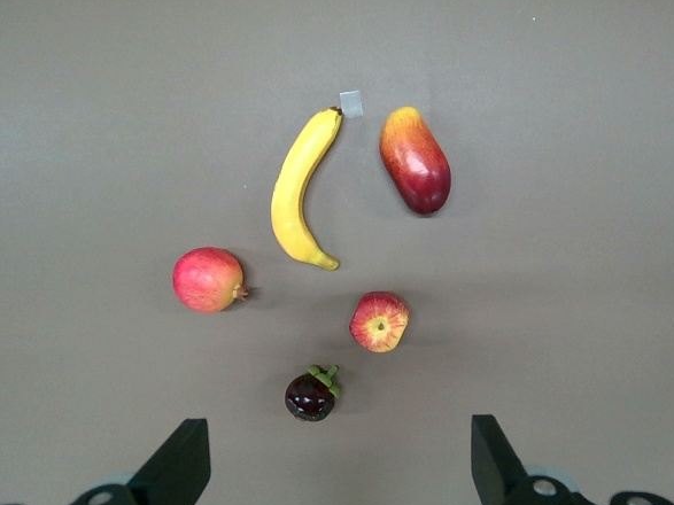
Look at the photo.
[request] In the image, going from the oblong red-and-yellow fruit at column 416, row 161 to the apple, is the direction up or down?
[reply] down
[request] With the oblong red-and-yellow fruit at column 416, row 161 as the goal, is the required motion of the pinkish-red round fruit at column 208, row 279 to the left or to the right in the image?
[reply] right
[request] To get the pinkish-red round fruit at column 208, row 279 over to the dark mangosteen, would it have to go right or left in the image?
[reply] right
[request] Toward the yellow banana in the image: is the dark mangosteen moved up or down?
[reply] up
